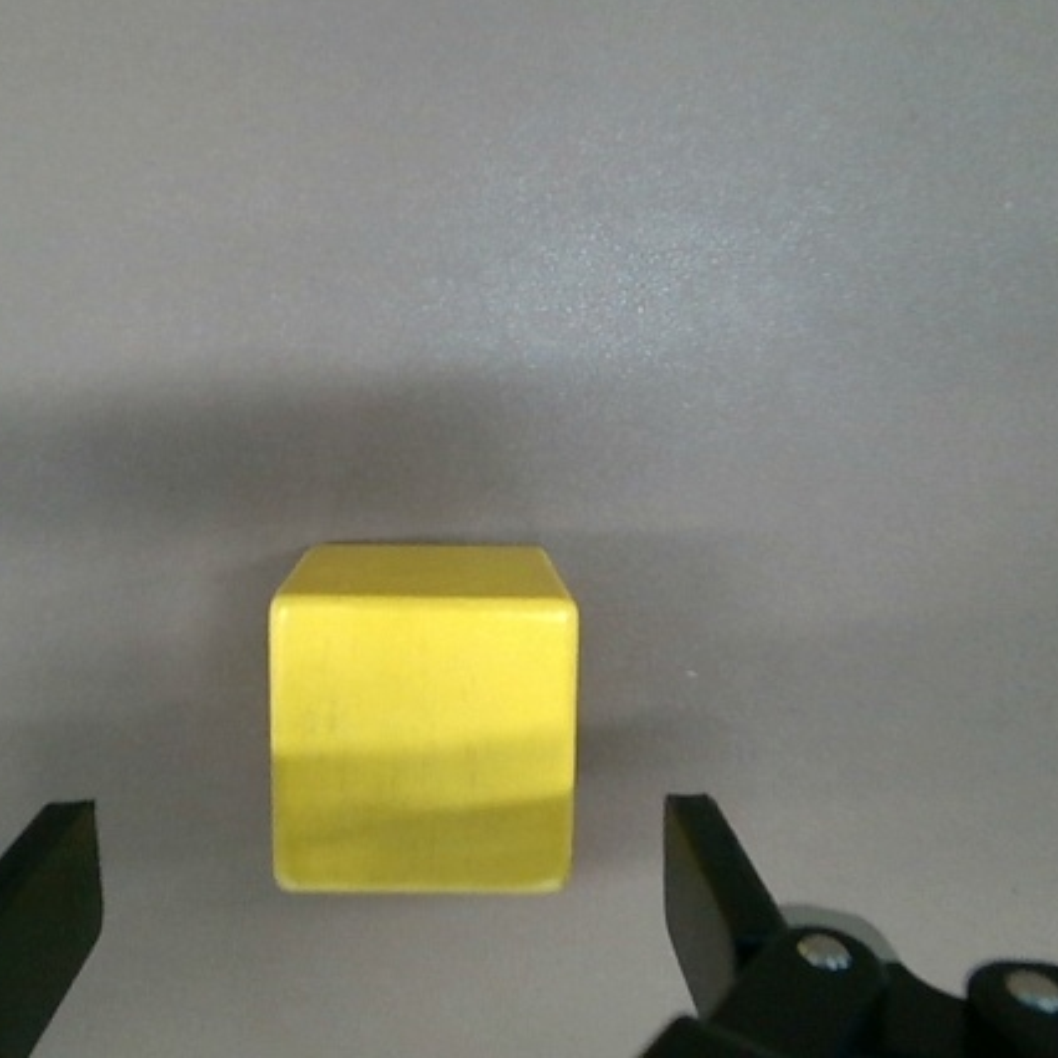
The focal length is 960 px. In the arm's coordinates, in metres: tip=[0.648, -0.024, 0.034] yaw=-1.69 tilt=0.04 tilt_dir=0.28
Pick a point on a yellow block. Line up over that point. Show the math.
Yellow block: pixel (420, 659)
Spot straight below the gripper: (382, 815)
Gap right in the image ≈ 0.008 m
Gap up in the image ≈ 0.028 m
Image right, in the arm's axes = (cos(yaw), sin(yaw)) = (cos(-1.69), sin(-1.69)) = (-0.119, -0.993)
Image up, in the arm's axes = (-sin(yaw), cos(yaw)) = (0.993, -0.119)
Move = gap right × image right + gap up × image up = 0.008 × (-0.119, -0.993) + 0.028 × (0.993, -0.119) = (0.027, -0.011) m
New position = tip + move = (0.648, -0.024) + (0.027, -0.011) = (0.675, -0.035) m
Distance to move = √(0.027² + (-0.011)²) = 0.029 m
Lined up already (within 0.02 m)? 0.029 ≥ 0.02, so no
